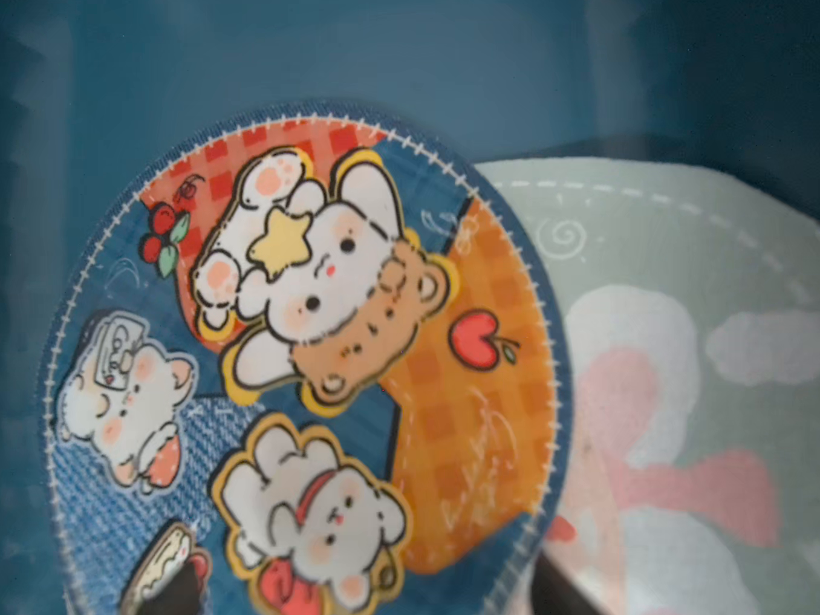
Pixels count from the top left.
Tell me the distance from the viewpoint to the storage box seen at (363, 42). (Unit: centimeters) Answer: 15
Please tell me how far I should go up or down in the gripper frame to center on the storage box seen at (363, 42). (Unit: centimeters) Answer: 11 up
